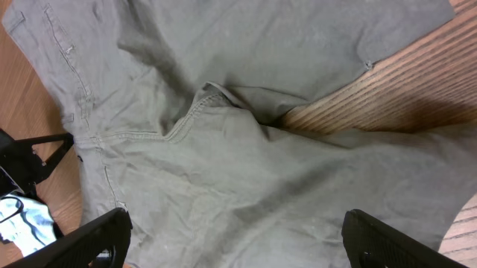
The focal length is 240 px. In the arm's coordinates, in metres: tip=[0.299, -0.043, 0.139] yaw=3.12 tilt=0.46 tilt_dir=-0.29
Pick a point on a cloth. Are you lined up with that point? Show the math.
Cloth: at (237, 190)
Spot straight below the gripper: (307, 127)
Gap right in the picture ≈ -0.068 m
Gap up in the picture ≈ -0.079 m
Picture right, in the arm's axes = (cos(yaw), sin(yaw)) = (cos(3.12), sin(3.12)) = (-1.000, 0.022)
Picture up, in the arm's axes = (-sin(yaw), cos(yaw)) = (-0.022, -1.000)
Move = gap right × picture right + gap up × picture up = -0.068 × (-1.000, 0.022) + (-0.079) × (-0.022, -1.000) = (0.070, 0.078) m
Goal = tip + move = (0.299, -0.043) + (0.070, 0.078) = (0.369, 0.035) m
Length of the move = √(0.070² + 0.078²) = 0.105 m
Lined up (within 0.02 m)? 0.105 ≥ 0.02, so no
